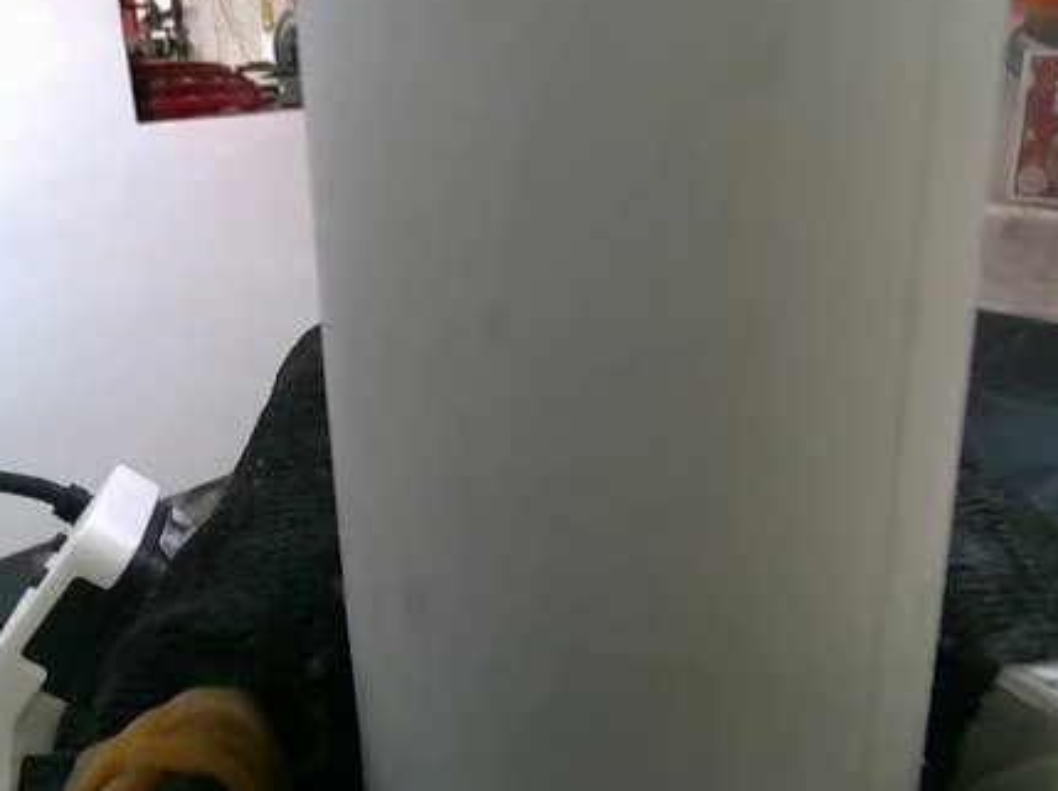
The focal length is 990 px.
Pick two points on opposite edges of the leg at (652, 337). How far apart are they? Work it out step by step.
Physical size: about 4.1 cm
Edge pixels: (326, 337), (970, 337)
Size in the image = 970 - 326 = 644 px
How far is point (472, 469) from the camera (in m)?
0.060
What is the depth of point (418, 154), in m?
0.057
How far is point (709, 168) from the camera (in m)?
0.054
